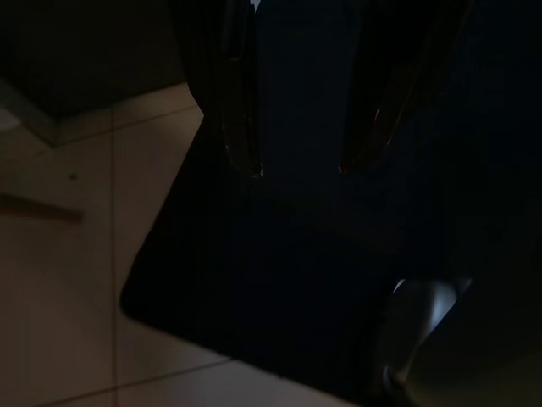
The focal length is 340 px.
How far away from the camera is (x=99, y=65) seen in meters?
0.810

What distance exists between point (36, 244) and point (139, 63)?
0.503m

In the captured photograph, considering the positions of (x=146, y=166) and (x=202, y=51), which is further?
(x=146, y=166)

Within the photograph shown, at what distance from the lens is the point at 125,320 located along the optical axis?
2.307 ft

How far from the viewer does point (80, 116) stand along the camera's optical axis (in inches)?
36.71

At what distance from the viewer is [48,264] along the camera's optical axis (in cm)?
80.5

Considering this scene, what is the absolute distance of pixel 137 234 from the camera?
31.12 inches

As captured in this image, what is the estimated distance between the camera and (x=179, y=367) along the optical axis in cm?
63.5

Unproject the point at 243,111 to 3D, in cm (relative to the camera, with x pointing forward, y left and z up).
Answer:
(7.3, 0.7, 2.0)

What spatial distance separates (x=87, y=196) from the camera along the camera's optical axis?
854 mm

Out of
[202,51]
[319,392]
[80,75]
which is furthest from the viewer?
[80,75]

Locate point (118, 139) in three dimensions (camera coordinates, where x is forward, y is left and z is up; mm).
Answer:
(899, 407, 178)

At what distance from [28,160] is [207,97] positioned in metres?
1.073

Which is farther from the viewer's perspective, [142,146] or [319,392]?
[142,146]

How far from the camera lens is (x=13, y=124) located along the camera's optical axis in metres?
0.834

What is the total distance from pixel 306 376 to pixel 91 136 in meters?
0.791

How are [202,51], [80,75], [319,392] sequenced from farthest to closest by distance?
[80,75] → [319,392] → [202,51]

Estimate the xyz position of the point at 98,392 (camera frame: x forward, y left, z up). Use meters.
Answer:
(0.645, 0.332, -0.348)

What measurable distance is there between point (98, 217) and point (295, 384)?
0.588 metres

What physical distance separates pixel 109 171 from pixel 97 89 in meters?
0.204

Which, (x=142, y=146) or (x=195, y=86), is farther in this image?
(x=142, y=146)

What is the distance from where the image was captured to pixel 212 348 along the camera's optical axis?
0.638 metres
